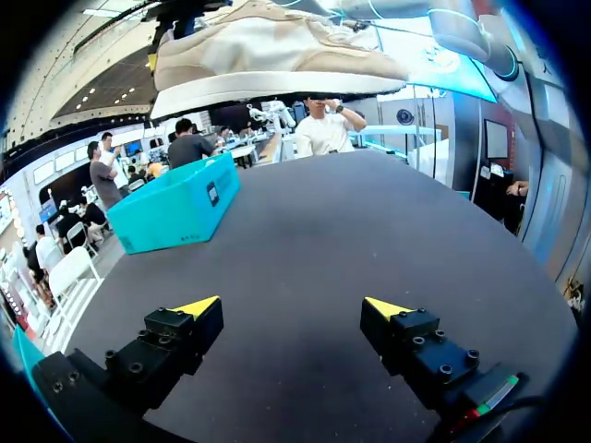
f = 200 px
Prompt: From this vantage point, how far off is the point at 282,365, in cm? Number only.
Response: 16.0

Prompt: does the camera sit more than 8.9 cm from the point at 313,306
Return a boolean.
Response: true

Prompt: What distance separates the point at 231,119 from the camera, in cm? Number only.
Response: 412.1

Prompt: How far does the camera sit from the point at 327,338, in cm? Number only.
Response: 18.0

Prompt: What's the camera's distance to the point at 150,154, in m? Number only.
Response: 4.756

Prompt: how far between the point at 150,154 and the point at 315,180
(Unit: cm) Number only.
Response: 659.5

